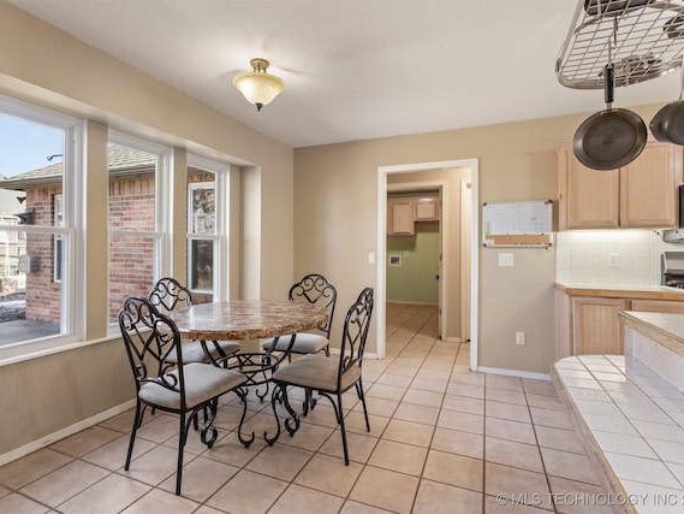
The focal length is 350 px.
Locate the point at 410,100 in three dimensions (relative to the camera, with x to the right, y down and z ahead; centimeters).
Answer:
(57, -131, 298)

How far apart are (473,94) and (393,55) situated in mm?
924

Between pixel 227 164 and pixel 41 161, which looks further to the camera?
pixel 227 164

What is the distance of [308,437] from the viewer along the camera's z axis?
228cm

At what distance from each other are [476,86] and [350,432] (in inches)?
105

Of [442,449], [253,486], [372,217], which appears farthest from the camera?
[372,217]

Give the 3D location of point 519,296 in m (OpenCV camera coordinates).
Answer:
(1.71, 0.38, 3.47)

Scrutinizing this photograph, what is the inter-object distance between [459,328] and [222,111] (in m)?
3.82

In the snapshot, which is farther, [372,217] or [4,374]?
[372,217]

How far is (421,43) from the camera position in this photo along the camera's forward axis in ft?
7.10

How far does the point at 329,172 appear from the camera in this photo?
421cm

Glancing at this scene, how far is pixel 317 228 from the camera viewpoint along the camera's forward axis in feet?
14.1

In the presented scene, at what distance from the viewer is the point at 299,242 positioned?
4400 mm

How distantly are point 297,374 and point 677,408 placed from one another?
5.54 feet

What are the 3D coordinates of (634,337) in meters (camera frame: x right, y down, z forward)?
(1.24, 0.34, 1.54)

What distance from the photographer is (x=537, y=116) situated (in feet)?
10.9

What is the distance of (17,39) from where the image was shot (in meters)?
1.78

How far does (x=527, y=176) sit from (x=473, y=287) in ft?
3.85

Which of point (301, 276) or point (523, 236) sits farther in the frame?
point (301, 276)

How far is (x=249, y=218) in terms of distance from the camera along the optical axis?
391 centimetres

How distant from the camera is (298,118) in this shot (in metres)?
3.37

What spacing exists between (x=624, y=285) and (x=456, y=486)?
7.75 ft

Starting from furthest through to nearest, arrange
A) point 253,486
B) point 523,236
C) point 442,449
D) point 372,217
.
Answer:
point 372,217
point 523,236
point 442,449
point 253,486
